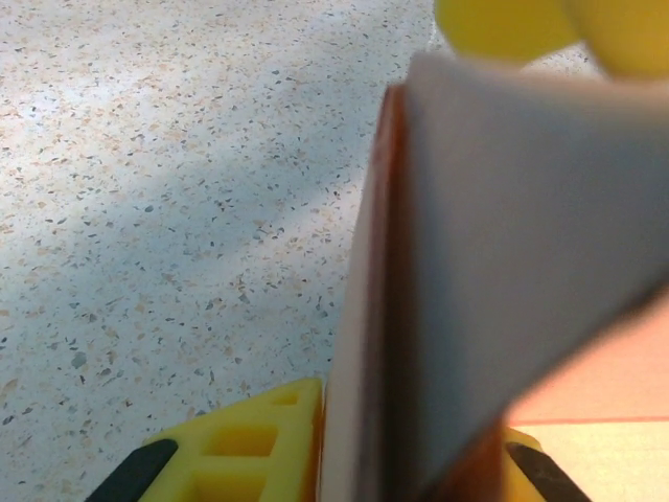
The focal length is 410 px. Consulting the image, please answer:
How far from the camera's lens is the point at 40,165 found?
17.0cm

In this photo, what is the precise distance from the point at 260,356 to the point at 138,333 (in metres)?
0.041

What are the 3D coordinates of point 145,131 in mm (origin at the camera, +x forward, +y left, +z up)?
(188, 88, 55)

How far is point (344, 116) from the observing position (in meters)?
0.209

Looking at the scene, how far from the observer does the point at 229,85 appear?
0.702 feet

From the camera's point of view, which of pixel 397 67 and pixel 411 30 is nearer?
pixel 397 67

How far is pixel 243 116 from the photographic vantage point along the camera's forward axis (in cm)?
20.1

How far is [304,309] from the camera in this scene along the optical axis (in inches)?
5.73

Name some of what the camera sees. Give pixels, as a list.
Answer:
- panel (523, 241)

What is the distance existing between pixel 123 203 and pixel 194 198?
2.8 centimetres

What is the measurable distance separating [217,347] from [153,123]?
0.118 meters

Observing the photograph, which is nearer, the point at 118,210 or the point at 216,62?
the point at 118,210

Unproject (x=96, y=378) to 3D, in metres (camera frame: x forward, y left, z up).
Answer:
(0.125, 0.074, -0.040)

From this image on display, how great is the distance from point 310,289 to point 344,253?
21 mm

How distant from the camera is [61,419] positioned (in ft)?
0.386

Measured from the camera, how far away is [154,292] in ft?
0.470

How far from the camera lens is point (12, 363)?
125mm

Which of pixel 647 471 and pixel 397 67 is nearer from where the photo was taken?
pixel 647 471
